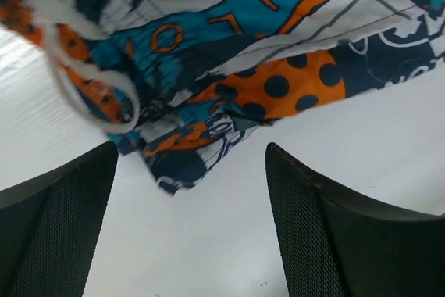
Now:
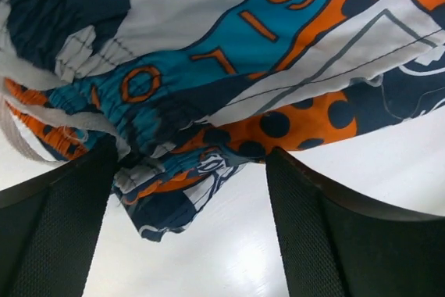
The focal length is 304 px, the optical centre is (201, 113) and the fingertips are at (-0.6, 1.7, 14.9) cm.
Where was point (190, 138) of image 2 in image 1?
[204, 88]
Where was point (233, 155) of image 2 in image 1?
[239, 112]
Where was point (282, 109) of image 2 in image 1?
[281, 67]
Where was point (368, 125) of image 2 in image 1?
[355, 86]
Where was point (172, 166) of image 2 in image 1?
[188, 114]
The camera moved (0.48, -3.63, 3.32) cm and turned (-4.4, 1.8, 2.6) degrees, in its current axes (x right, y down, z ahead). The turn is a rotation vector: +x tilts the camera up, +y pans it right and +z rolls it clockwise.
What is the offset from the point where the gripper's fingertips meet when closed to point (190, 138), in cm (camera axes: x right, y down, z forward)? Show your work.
Match in image 1: (204, 88)
Lens distortion: small
Corrected for the turn = (204, 88) rotated by (4.4, -1.8, -2.6) degrees = (193, 64)
Shift in y = 64 - 138 = -74 px
Pixels from centre = 64 - 113 = -49 px
Depth = (focal length × move down - pixels from centre × move ahead) / shift = (304 × (-3.63) - (-49) × 3.32) / (-74) = (-1103.52 - (-162.68)) / (-74) = -940.84 / (-74) = 12.7 cm
Right of the camera = (x - centre x) × depth / focal length = (190 - 201) × 12.7 / 304 = -0.5 cm
Down from the camera = (y - centre y) × depth / focal length = (138 - 113) × 12.7 / 304 = 1.0 cm
Offset = (right, down, depth) - fingertips = (-0.5, 1.0, 12.7) - (-0.6, 1.7, 14.9) = (0.1, -0.7, -2.2) cm
Is that point where the fingertips would close? no
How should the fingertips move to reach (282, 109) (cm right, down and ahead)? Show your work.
Match in image 1: (281, 67)
Lens distortion: small
Corrected for the turn = (281, 67) rotated by (4.4, -1.8, -2.6) degrees = (269, 40)
Shift in y = 40 - 109 = -69 px
Pixels from centre = 40 - 113 = -73 px
Depth = (focal length × move down - pixels from centre × move ahead) / shift = (304 × (-3.63) - (-73) × 3.32) / (-69) = (-1103.52 - (-242.36)) / (-69) = -861.16 / (-69) = 12.5 cm
Right of the camera = (x - centre x) × depth / focal length = (282 - 201) × 12.5 / 304 = 3.3 cm
Down from the camera = (y - centre y) × depth / focal length = (109 - 113) × 12.5 / 304 = -0.2 cm
Offset = (right, down, depth) - fingertips = (3.3, -0.2, 12.5) - (-0.6, 1.7, 14.9) = (3.9, -1.9, -2.4) cm
Is that point where the fingertips would close? no
